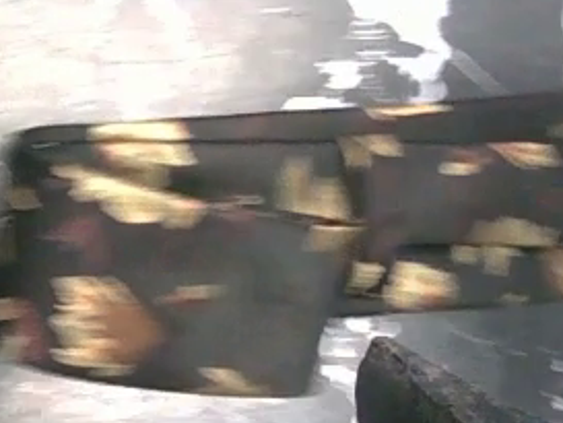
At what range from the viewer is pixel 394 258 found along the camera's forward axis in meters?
0.285

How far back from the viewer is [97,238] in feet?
0.690

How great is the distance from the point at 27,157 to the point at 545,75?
0.176m

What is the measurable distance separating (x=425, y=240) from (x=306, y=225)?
0.230ft

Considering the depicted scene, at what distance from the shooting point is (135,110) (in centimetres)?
26.7

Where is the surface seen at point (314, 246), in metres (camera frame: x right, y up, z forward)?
(0.007, -0.009, 0.230)

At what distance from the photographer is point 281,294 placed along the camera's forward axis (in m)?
0.227

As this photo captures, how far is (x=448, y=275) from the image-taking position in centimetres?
29.6

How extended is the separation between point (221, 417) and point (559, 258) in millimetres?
124

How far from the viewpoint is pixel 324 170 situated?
0.934 ft

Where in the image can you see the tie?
[194,273]

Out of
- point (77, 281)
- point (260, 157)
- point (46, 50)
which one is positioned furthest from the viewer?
point (260, 157)

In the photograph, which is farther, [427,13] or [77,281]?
[427,13]

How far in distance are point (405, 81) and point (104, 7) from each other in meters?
0.100

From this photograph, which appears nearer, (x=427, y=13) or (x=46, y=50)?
(x=46, y=50)

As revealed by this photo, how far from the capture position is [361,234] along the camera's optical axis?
0.913 feet

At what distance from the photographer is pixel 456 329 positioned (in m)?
0.308

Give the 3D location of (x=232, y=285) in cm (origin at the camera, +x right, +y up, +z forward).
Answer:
(-1.3, -1.8, 22.0)
